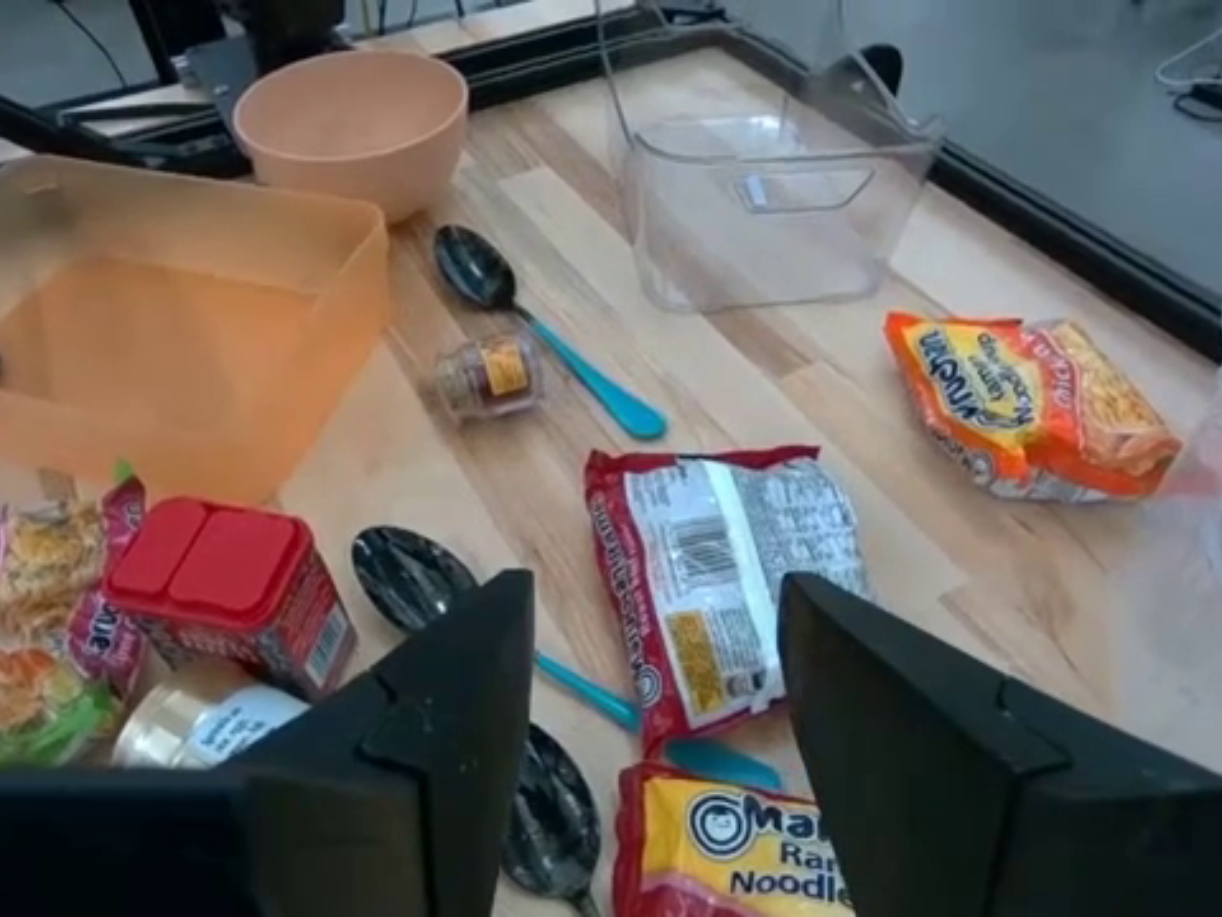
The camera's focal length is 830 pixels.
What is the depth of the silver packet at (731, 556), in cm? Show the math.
Physical span ≈ 11.1 cm
Edges: (706, 455), (769, 707)
Span in pixels = √((769 − 706)² + (707 − 455)²) = 260 px
Distance = focal length × physical span / span in pixels = 830 × 11.1 / 260 = 35.4 cm
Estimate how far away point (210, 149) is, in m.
0.609
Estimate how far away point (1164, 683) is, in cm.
30.1
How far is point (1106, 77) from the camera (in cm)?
267.1
